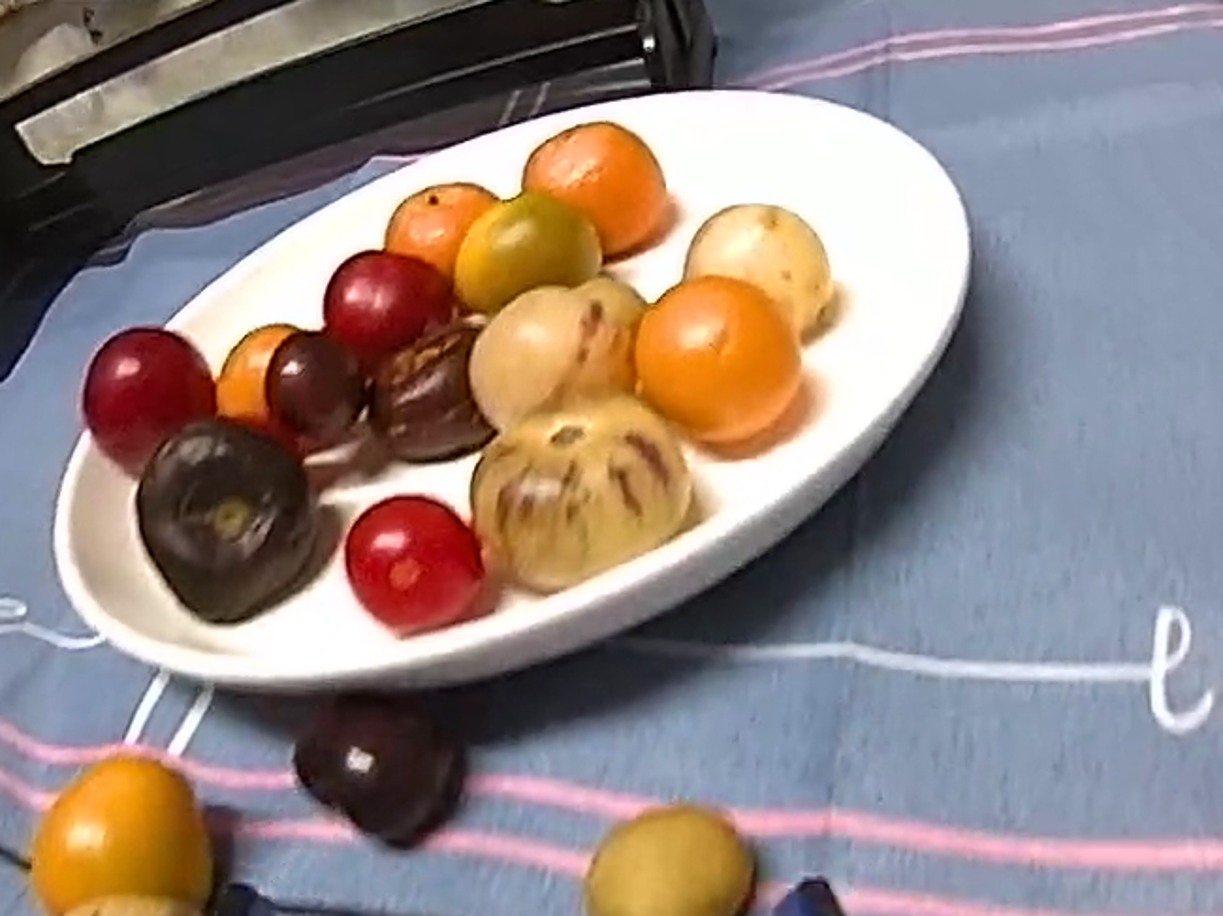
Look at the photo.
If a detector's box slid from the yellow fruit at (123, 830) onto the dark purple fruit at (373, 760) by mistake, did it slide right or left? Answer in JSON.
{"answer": "right"}
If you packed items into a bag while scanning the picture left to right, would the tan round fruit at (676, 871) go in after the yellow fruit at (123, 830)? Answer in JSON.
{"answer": "yes"}
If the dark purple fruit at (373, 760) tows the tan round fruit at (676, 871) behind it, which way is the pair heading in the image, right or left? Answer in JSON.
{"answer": "left"}
